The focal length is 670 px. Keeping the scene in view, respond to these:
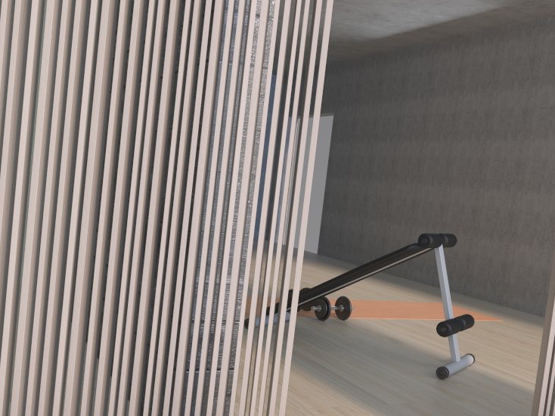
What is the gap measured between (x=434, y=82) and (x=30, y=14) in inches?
270

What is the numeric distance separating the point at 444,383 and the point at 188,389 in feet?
7.17

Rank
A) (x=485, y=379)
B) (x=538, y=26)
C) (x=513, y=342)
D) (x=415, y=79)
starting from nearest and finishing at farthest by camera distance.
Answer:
(x=485, y=379)
(x=513, y=342)
(x=538, y=26)
(x=415, y=79)

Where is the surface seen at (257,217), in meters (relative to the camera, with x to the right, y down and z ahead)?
(-0.34, 0.16, 11.41)

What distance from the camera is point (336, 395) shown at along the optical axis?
9.92 ft

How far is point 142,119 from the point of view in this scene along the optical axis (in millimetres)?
1510

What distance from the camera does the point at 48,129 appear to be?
1.44 m

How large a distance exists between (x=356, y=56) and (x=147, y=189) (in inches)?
313

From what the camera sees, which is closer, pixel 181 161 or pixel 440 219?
pixel 181 161

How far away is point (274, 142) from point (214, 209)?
56 centimetres

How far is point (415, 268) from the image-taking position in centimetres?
780

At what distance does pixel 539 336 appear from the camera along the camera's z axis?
5.15 m

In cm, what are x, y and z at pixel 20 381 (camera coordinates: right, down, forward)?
(-56, 38, 143)

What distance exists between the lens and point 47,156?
145 centimetres

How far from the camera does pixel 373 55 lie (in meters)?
8.97

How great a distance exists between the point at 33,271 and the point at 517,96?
6097mm

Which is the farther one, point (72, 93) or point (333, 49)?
point (333, 49)

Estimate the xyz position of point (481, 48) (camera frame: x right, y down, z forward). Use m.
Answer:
(2.14, -1.68, 7.19)

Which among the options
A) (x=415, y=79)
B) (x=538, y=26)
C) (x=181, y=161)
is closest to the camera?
(x=181, y=161)

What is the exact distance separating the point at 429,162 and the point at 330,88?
8.66 ft

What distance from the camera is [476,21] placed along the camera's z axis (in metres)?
6.83

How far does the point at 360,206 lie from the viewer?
8917mm

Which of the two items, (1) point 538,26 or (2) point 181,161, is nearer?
(2) point 181,161
